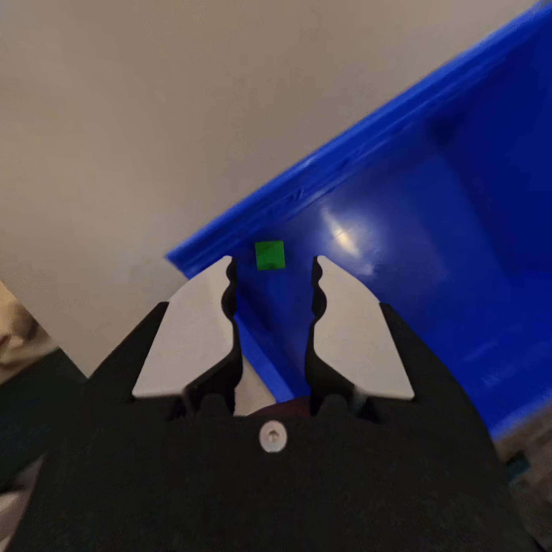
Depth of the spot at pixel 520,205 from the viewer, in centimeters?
21.4 centimeters
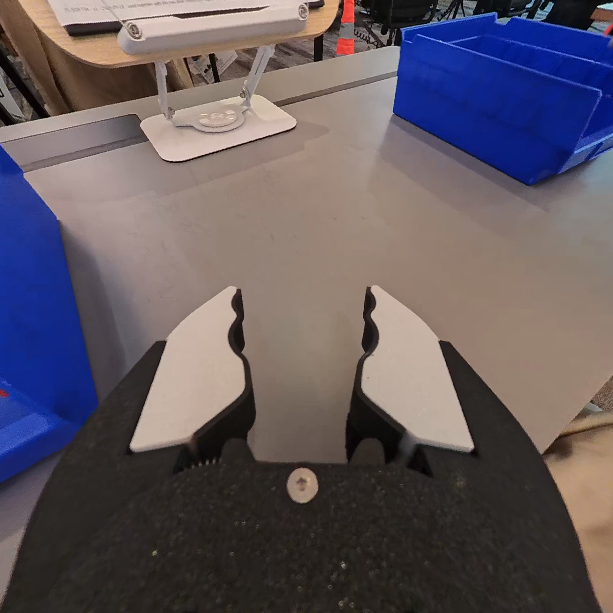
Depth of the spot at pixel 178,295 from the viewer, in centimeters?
24.0 centimeters
